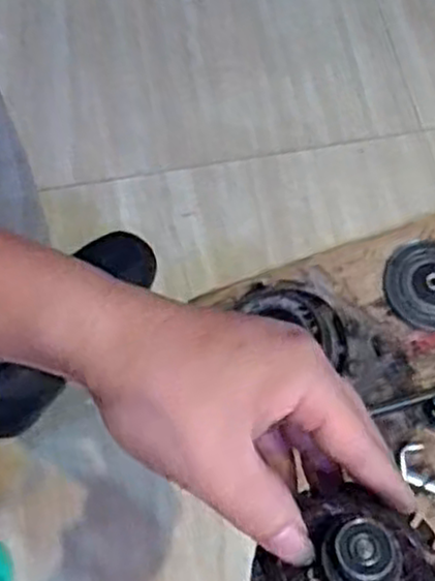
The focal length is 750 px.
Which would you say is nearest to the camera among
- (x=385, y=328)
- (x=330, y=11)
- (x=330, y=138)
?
(x=385, y=328)

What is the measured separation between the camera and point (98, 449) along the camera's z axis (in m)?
0.777

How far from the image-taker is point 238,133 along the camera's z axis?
91.3cm

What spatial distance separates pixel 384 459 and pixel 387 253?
0.562 m

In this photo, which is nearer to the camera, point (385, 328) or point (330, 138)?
point (385, 328)

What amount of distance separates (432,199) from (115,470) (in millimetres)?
478

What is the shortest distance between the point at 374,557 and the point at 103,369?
0.120 m

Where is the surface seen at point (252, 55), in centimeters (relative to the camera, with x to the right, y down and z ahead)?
(4.5, -30.7, 95.3)

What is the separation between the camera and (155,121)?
93.7cm

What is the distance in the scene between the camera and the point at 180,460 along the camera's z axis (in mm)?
275

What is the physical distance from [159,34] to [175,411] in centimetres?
79.7

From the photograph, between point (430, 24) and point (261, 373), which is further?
point (430, 24)

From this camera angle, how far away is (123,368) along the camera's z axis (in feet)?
0.914

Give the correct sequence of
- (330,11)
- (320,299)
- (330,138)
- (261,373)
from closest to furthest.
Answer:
(261,373) < (320,299) < (330,138) < (330,11)

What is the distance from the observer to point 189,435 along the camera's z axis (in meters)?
0.272

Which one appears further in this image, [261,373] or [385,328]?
[385,328]

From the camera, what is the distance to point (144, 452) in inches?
10.98

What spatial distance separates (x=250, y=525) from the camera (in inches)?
11.21

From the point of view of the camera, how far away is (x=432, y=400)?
76.6 cm

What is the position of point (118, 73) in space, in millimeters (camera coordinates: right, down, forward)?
(-129, -281, 959)

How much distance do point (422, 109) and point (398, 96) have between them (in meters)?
0.036

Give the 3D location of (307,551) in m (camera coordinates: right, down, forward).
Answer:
(0.035, 0.098, 0.292)

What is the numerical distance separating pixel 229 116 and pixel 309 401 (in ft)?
2.267
